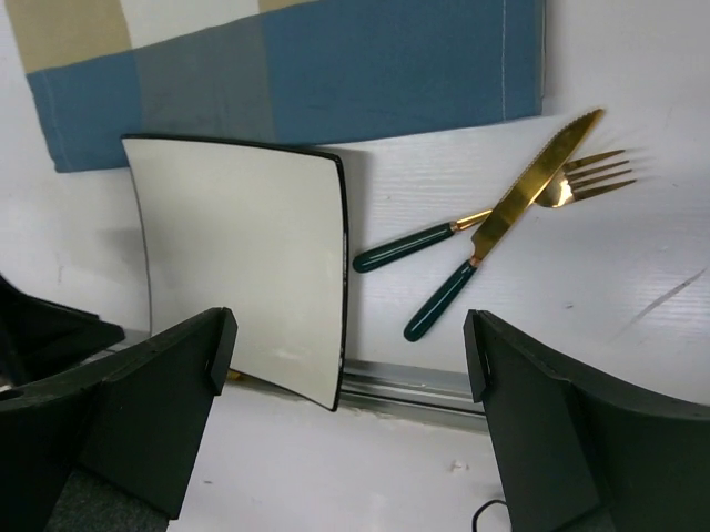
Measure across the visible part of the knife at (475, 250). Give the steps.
True size ≈ 19.4 cm
Endpoints: (405, 337), (588, 113)
Size in pixels = √((588 - 405)² + (337 - 113)²) = 289 px
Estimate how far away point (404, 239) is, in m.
0.313
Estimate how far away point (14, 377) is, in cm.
30.5
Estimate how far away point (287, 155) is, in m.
0.312
